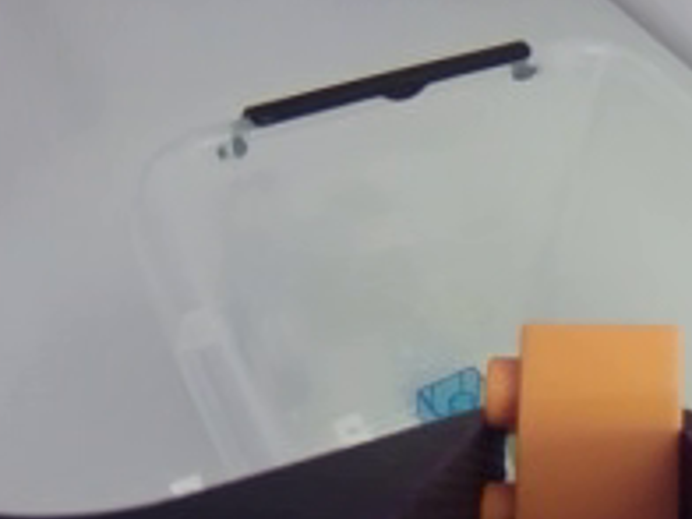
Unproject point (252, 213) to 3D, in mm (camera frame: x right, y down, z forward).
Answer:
(-32, -15, 268)

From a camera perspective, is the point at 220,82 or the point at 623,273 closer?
the point at 623,273

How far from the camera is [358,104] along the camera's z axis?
0.847ft

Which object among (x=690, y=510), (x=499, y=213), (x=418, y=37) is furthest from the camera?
(x=418, y=37)

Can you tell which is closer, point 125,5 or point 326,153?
point 326,153

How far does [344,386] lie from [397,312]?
4.4cm

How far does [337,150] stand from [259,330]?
78 mm

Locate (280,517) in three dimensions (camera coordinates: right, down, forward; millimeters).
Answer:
(-6, 19, 57)

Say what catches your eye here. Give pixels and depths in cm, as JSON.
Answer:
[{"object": "orange brick", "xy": [605, 414], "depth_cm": 8.4}]

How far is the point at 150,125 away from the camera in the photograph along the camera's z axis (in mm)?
539

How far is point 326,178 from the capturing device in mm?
273

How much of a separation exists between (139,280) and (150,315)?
0.026 m

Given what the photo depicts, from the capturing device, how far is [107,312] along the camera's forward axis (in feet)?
1.416

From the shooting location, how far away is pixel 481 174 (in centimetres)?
30.2

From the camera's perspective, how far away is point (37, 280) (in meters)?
0.448

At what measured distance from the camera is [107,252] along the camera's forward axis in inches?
18.15

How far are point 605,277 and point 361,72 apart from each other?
0.313 meters

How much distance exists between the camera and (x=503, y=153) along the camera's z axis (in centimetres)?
29.9
